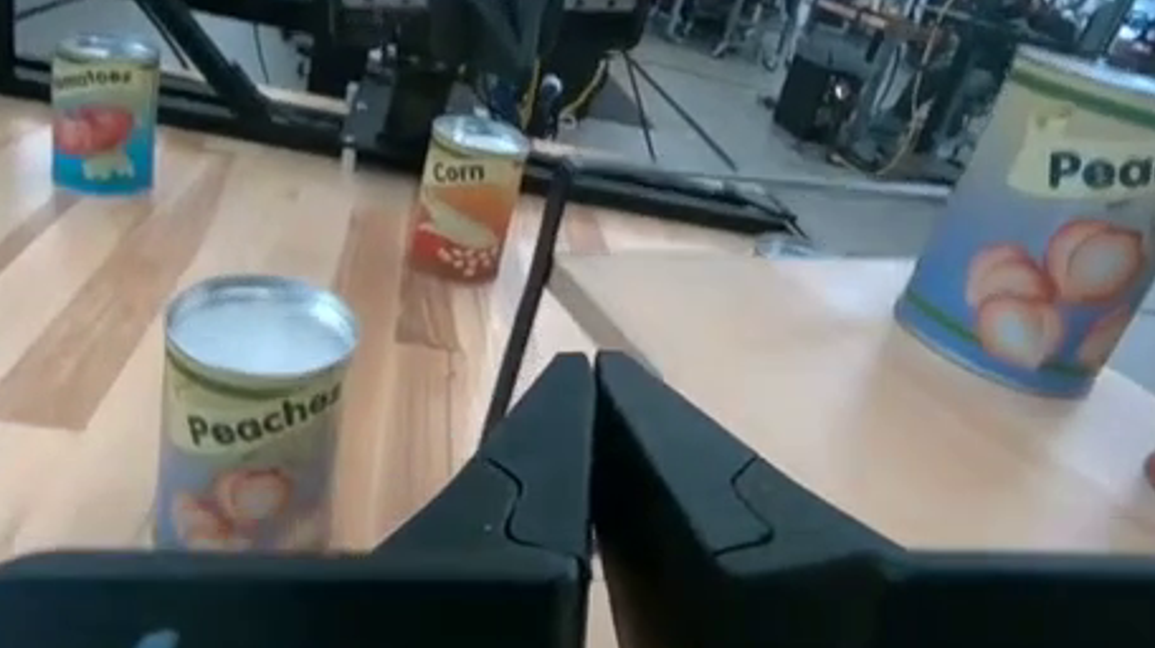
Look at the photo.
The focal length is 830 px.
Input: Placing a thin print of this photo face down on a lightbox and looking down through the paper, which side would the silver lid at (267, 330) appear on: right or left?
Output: right
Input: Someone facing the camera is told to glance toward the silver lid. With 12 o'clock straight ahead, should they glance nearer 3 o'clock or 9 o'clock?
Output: 3 o'clock
